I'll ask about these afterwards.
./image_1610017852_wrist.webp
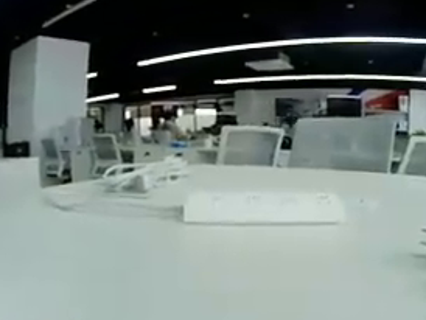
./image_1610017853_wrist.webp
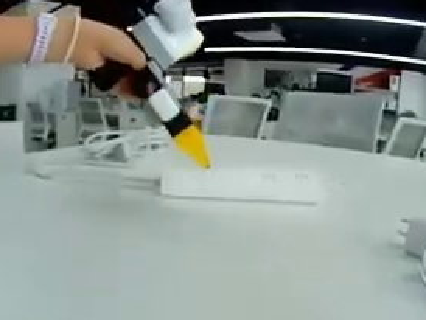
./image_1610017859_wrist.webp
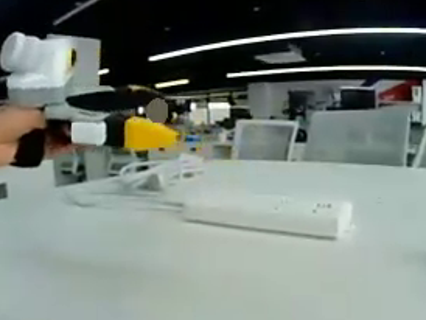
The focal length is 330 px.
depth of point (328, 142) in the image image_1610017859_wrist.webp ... 4.3 ft
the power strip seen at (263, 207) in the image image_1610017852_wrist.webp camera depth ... 1.3 ft
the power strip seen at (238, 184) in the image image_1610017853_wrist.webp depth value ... 1.3 ft
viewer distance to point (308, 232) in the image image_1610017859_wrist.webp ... 1.1 ft
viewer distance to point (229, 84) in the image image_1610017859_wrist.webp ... 16.5 ft
